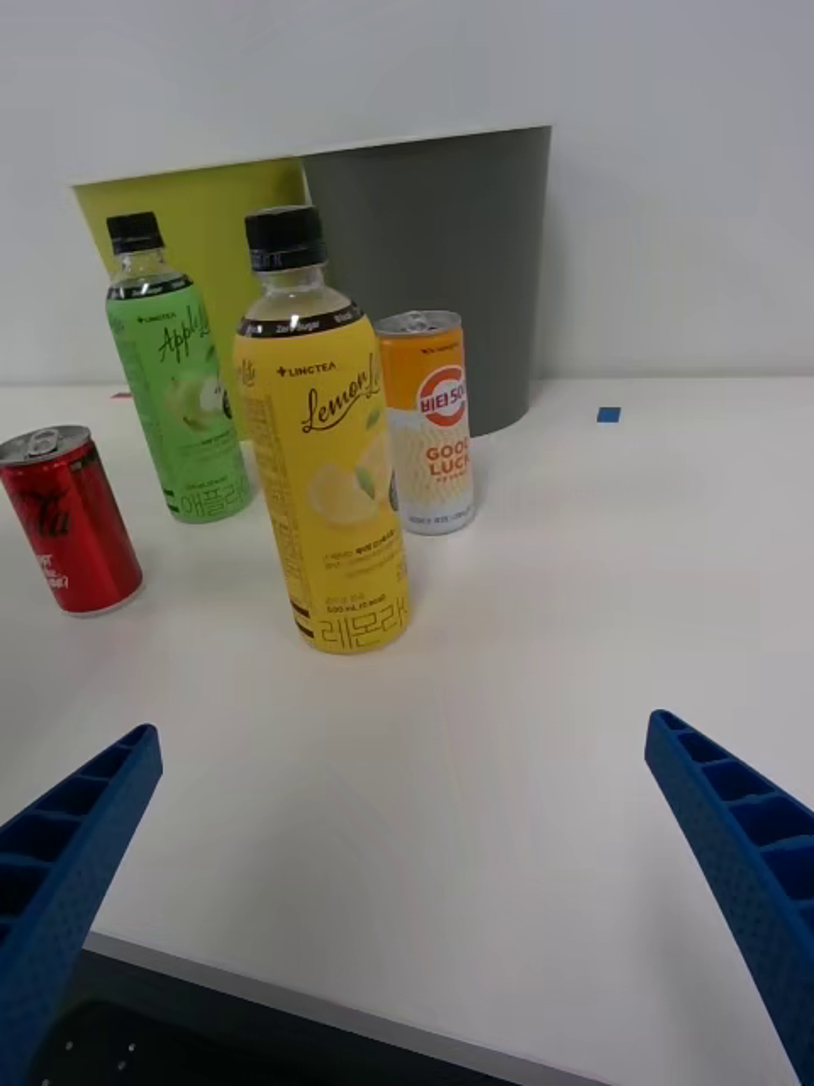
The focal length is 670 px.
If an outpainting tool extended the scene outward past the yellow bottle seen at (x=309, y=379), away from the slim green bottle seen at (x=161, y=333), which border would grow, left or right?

right

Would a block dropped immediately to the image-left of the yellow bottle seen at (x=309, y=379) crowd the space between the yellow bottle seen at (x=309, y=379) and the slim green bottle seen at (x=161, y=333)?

yes

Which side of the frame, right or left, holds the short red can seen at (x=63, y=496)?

left

